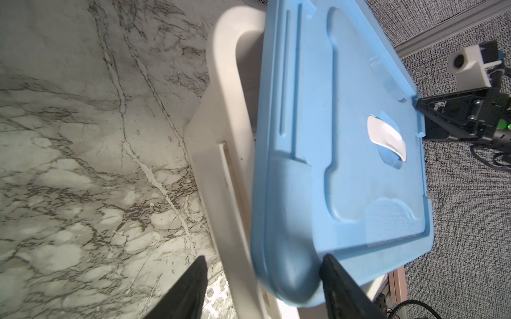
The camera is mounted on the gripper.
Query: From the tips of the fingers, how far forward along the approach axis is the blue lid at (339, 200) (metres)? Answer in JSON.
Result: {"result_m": 0.036}
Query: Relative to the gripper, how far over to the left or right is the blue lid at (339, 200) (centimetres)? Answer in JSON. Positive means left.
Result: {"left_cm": -5.4}
